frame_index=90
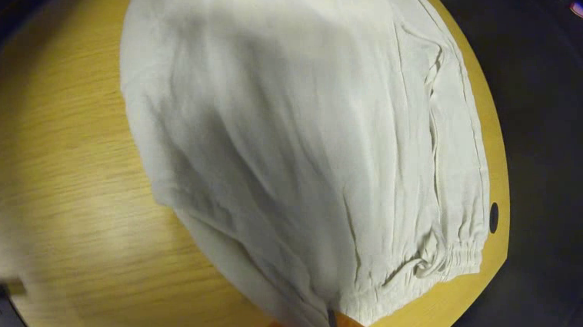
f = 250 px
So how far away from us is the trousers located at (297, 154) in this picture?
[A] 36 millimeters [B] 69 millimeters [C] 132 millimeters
C
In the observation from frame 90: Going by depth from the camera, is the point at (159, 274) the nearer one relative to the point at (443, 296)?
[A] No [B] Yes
B
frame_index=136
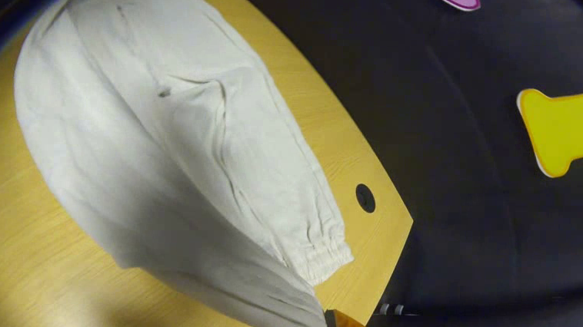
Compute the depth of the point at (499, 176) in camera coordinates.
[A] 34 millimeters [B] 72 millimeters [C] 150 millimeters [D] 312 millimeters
D
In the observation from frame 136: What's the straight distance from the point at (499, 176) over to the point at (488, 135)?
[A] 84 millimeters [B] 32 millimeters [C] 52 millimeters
A
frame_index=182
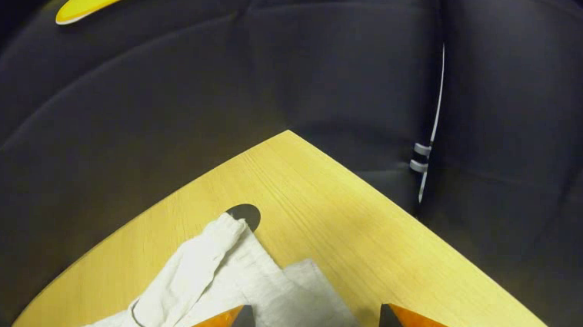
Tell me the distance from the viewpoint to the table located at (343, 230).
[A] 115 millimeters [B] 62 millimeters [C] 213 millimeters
C
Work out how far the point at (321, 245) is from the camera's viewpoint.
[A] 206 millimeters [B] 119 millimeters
A
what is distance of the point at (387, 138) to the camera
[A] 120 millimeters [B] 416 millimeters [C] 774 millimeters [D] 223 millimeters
B
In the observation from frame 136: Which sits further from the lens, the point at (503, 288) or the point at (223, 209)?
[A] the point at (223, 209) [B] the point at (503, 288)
B
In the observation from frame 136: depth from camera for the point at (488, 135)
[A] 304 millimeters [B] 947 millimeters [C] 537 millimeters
A
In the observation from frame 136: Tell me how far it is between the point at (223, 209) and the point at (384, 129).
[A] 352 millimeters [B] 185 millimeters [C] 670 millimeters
A
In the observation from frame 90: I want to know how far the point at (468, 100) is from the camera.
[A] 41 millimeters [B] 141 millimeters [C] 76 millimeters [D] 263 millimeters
D
